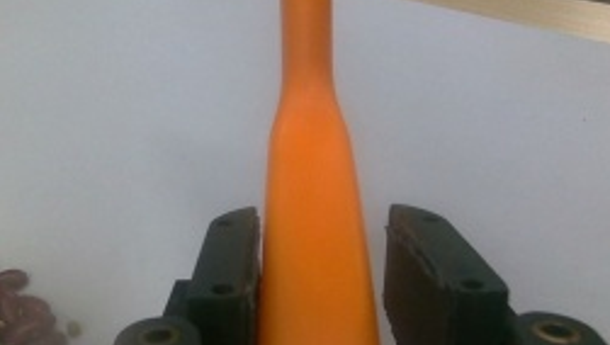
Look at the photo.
How far is the surface at x=261, y=142 from me, looking through this camera (metres)? Format: JSON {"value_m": 0.244}
Relative to the surface at x=314, y=13, how far back does the surface at x=144, y=300 sit (metres)? Format: JSON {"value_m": 0.047}
Is the gap between the camera and the surface at x=71, y=302 smaller than 0.07 meters? Format: JSON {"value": false}
Is the surface at x=591, y=241 nearer to the point the photo was taken from than the surface at x=239, y=321? Format: JSON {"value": false}
